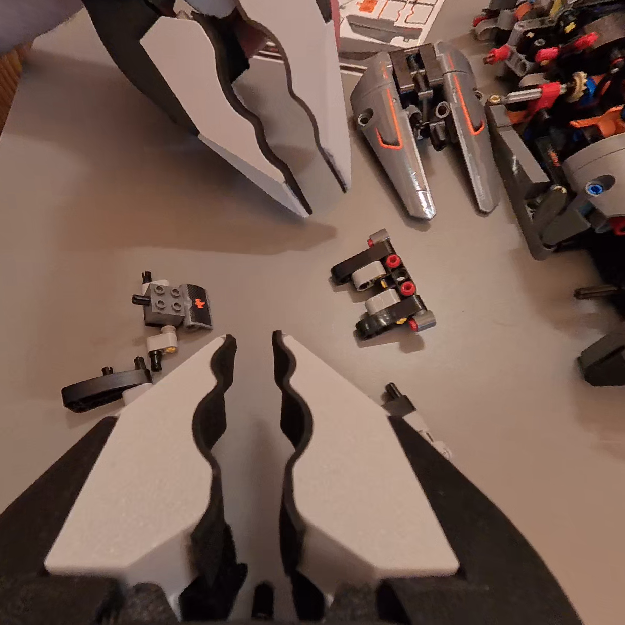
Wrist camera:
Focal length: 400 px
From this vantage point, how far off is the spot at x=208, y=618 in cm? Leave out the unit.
13.5
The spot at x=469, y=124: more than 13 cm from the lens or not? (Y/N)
Y
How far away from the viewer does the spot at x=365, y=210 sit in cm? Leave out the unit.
24.0
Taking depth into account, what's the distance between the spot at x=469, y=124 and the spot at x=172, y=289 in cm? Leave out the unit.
18.3
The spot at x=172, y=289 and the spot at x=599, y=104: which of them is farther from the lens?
spot at x=599, y=104
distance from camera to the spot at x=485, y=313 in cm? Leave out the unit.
20.8
